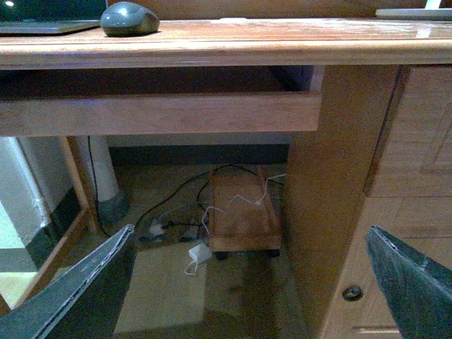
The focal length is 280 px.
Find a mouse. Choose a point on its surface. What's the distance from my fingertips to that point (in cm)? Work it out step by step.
Where the fingertips would meet: at (248, 236), depth ~ 10.0 cm
Mouse: at (128, 18), depth ~ 35.8 cm
Ahead = object depth - fingertip depth = 35.8 - 10.0 = 25.8 cm
Right of the fingertips ~ -13.3 cm
Down from the fingertips ~ -22.1 cm
Straight-line distance = sqrt(ahead**2 + right**2 + down**2) = sqrt(25.8**2 + (-13.3)**2 + (-22.1)**2) = 36.5 cm
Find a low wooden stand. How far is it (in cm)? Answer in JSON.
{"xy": [244, 215], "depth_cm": 107.3}
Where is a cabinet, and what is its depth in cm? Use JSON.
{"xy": [367, 198], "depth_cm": 43.6}
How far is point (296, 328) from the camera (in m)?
0.785
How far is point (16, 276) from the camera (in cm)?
88.9
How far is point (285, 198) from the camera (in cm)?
104.5
